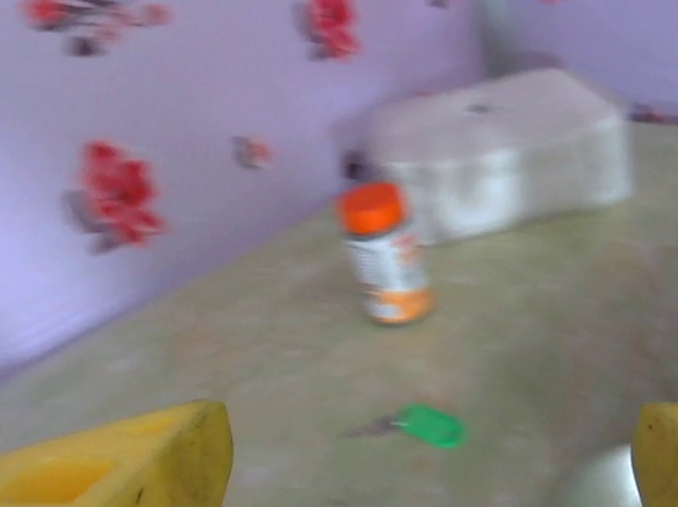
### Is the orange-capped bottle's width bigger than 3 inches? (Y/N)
N

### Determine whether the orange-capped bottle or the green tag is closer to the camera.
the green tag

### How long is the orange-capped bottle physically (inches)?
about 4.6 inches

